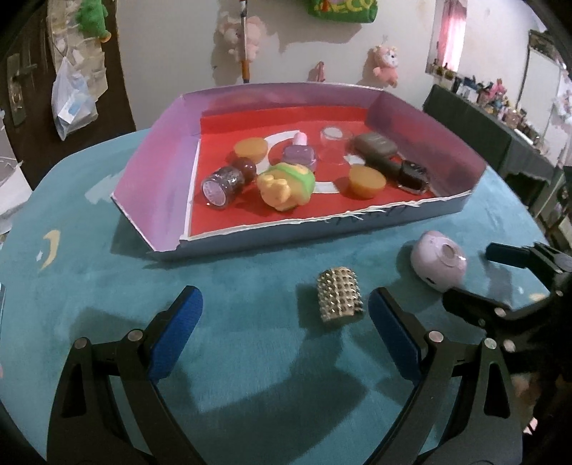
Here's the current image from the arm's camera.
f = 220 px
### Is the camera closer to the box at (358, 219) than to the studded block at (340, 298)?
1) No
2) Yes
1) No

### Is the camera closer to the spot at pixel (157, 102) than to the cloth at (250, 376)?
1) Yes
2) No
2) No

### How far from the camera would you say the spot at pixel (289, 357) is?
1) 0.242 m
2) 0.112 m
2) 0.112 m

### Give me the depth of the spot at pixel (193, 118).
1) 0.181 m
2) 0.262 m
2) 0.262 m

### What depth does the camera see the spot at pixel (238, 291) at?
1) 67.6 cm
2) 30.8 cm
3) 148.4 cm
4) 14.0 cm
4) 14.0 cm

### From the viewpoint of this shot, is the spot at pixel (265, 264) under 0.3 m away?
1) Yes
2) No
1) Yes

